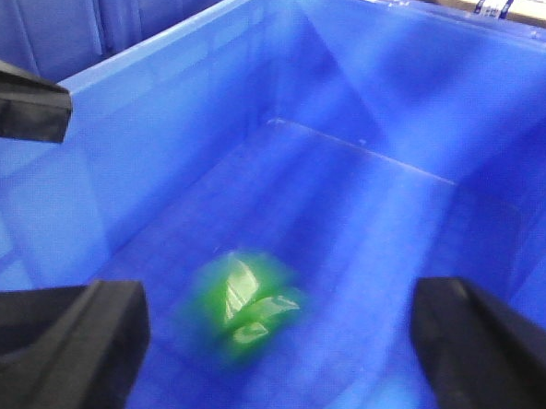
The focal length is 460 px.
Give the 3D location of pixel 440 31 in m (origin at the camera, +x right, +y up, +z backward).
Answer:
(0.142, 0.148, -0.394)

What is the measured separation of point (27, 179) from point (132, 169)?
0.294 feet

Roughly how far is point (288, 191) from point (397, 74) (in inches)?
6.04

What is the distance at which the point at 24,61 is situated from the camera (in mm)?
501

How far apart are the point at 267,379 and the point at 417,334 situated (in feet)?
0.755

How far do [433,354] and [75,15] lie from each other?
57.3 centimetres

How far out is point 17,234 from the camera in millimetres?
280

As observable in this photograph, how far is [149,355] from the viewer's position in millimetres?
322

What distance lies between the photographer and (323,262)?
386 millimetres

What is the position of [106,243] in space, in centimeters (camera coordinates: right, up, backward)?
(-13.0, -3.1, -36.4)

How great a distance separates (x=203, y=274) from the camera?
0.368 meters

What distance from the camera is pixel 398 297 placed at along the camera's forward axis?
366mm

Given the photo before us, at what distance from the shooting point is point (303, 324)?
1.123ft

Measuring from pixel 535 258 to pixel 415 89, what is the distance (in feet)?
0.607

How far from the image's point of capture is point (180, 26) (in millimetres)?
348

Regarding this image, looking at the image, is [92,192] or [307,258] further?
[307,258]

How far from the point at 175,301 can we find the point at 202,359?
50mm

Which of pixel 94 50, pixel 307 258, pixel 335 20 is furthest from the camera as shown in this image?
pixel 94 50

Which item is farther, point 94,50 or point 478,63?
point 94,50

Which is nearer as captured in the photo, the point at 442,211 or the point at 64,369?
the point at 64,369

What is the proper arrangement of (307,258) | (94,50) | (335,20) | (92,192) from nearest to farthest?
(92,192) → (307,258) → (335,20) → (94,50)

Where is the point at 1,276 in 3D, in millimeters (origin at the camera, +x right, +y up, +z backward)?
(-164, -44, -284)

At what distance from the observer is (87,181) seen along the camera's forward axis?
0.312 meters
